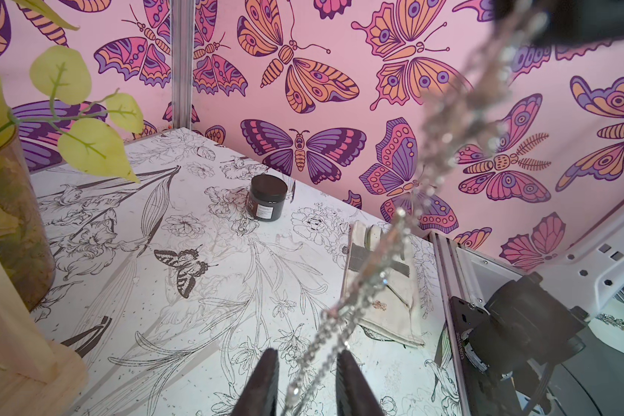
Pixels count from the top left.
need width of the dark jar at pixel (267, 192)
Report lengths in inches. It's about 2.6 in across.
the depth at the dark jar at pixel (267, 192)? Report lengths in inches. 18.2 in.
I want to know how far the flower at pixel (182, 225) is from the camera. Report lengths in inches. About 16.5 in.
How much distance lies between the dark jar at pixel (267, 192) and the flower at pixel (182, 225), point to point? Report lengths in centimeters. It comes to 15.0 cm.
